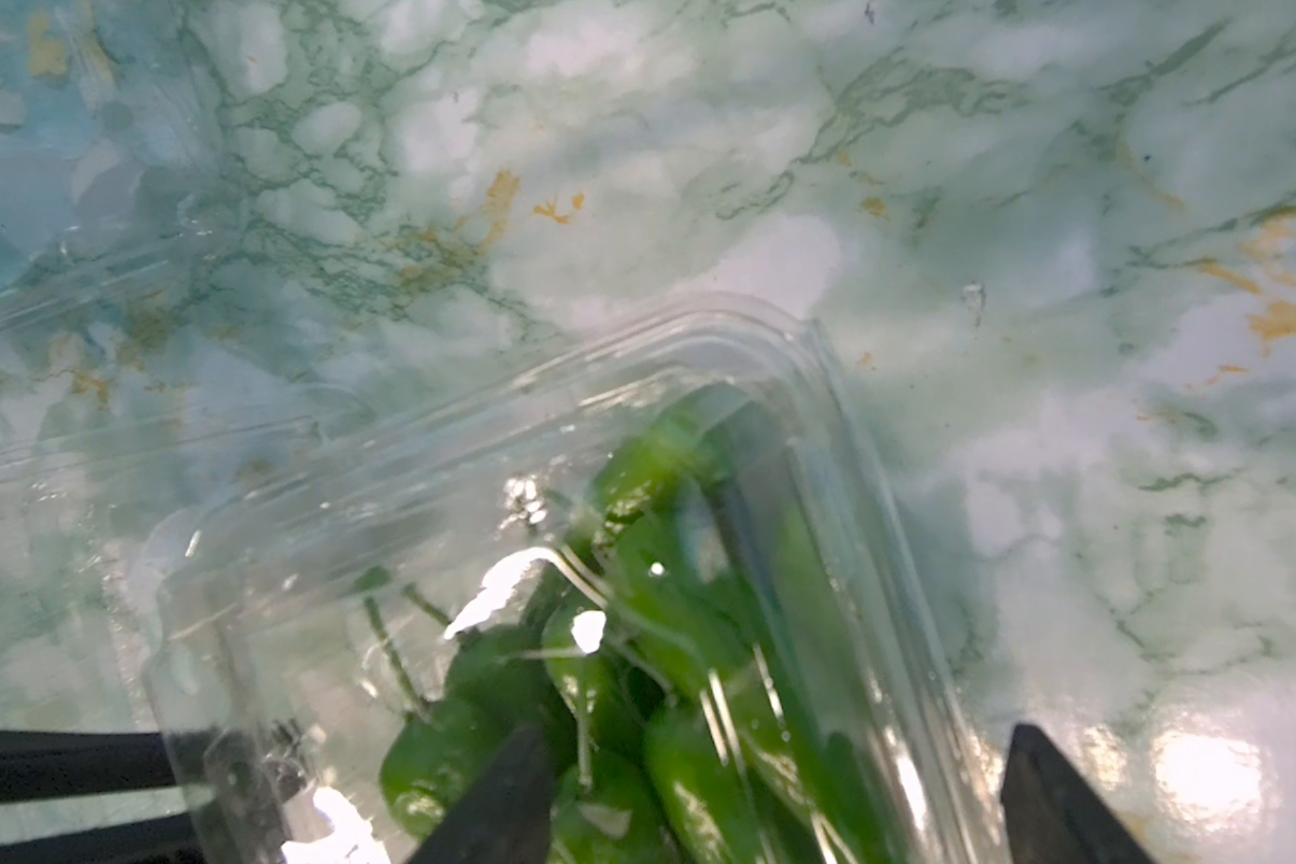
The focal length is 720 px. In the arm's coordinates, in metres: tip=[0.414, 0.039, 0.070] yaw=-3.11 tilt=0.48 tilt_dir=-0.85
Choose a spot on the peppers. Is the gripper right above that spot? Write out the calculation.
Peppers: pixel (666, 707)
Where the gripper would land: (841, 591)
Offset right in the image ≈ -0.024 m
Offset up in the image ≈ -0.010 m
Image right, in the arm's axes = (cos(yaw), sin(yaw)) = (cos(-3.11), sin(-3.11)) = (-1.000, -0.032)
Image up, in the arm's axes = (-sin(yaw), cos(yaw)) = (0.032, -1.000)
Move = offset right × image right + offset up × image up = -0.024 × (-1.000, -0.032) + (-0.010) × (0.032, -1.000) = (0.024, 0.011) m
Target = tip + move = (0.414, 0.039) + (0.024, 0.011) = (0.438, 0.050) m
Distance to move = √(0.024² + 0.011²) = 0.026 m
Lined up (within 0.02 m)? 0.026 ≥ 0.02, so no
